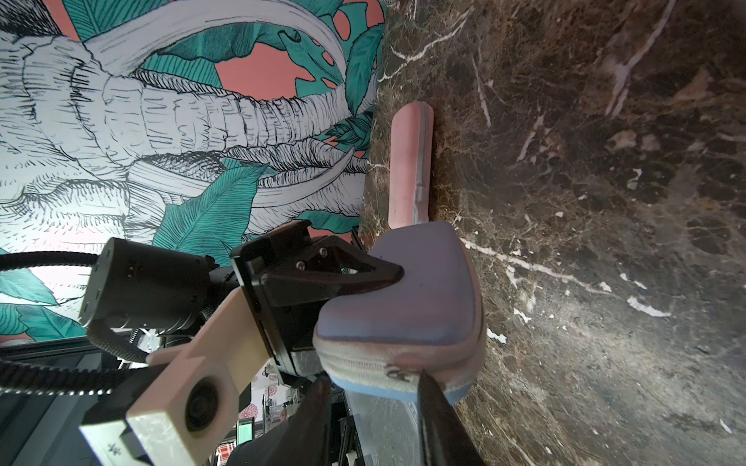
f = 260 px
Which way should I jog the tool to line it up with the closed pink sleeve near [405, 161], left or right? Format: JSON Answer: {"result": "right"}
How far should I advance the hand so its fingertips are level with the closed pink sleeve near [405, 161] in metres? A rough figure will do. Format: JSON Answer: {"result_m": 0.32}
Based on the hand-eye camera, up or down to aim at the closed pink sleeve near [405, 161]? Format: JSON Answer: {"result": "up"}
